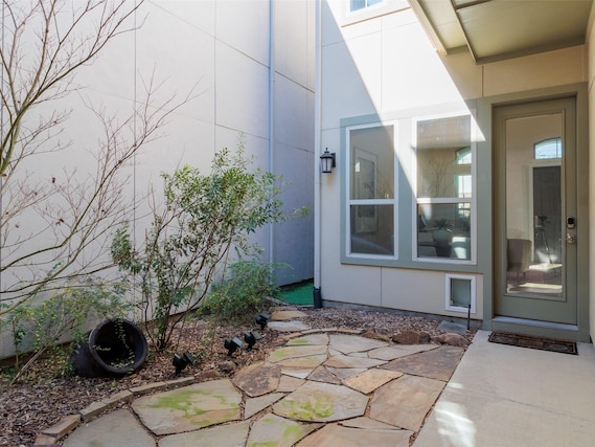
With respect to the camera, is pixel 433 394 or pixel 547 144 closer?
pixel 433 394

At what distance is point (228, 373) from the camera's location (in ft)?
10.3

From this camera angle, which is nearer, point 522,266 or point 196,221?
point 196,221

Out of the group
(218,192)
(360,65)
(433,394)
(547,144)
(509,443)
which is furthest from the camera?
(360,65)

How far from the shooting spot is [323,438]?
2.19m

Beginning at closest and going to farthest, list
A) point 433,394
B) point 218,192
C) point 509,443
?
point 509,443
point 433,394
point 218,192

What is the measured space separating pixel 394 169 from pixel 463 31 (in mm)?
1594

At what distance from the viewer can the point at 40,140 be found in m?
3.42

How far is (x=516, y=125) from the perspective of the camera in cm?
416

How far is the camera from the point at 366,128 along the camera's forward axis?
4.97 m

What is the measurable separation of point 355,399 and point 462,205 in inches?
103

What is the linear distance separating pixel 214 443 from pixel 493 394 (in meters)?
1.87

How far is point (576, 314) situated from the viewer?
12.5 feet

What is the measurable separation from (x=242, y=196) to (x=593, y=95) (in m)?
3.08

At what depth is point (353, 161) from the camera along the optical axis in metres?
5.09

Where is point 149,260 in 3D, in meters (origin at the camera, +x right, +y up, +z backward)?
(-1.27, -0.31, -3.39)

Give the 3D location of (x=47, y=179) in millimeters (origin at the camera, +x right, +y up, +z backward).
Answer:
(-2203, 387, -3487)

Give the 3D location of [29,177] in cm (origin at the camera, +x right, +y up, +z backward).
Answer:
(-227, 39, -335)

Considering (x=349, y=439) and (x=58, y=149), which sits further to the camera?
(x=58, y=149)

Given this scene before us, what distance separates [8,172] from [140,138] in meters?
1.29

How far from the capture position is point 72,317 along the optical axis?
3189mm

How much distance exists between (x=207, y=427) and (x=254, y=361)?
107 centimetres

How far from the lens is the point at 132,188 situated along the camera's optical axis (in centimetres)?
419
